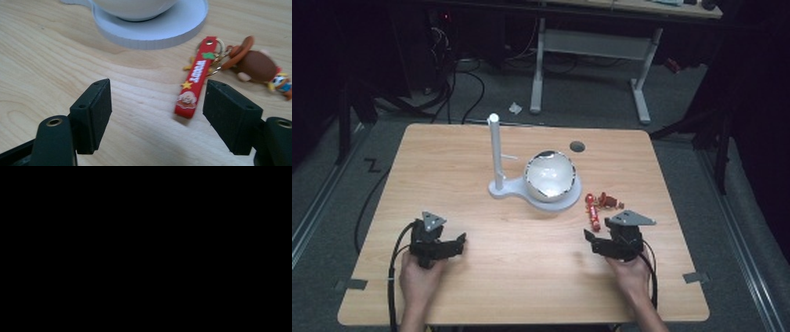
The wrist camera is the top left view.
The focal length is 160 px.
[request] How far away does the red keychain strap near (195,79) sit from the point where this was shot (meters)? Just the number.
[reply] 0.155
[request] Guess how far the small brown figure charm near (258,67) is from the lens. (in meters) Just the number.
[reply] 0.151
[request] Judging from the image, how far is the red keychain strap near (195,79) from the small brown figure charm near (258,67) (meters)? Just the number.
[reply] 0.060
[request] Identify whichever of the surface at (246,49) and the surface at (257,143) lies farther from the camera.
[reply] surface at (246,49)
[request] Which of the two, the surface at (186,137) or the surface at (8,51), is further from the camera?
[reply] surface at (8,51)
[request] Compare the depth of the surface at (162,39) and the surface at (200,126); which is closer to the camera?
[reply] surface at (200,126)
